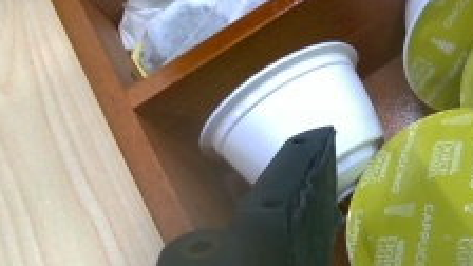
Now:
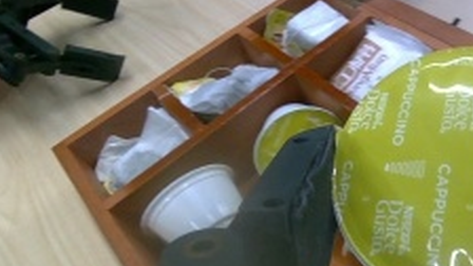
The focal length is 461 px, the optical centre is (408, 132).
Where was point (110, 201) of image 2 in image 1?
[140, 93]
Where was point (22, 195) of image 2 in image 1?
[18, 52]
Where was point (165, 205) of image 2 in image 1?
[242, 114]
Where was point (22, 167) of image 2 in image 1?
[20, 10]
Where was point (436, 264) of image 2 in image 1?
moved
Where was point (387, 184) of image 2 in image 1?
moved
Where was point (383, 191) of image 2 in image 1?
moved
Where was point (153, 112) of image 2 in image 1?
out of view
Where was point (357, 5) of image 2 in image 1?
out of view
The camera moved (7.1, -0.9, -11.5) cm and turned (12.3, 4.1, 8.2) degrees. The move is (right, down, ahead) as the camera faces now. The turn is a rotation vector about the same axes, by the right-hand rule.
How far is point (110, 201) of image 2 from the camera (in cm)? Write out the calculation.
In image 1: (140, 93)
Lens distortion: small
Corrected for the turn = (140, 93) rotated by (-12.3, -4.1, -8.2) degrees = (94, 236)
Parallax in y = 236 - 201 = 35 px
Pixels from centre = 236 - 132 = 104 px
Depth = (focal length × move down - pixels from centre × move ahead) / parallax = (461 × (-0.9) - 104 × (-11.5)) / 35 = (-414.9 - (-1196)) / 35 = 781.1 / 35 = 22.3 cm
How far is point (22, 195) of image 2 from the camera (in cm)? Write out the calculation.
In image 1: (18, 52)
Lens distortion: too large to triangulate
Estimated depth ≈ 30.6 cm
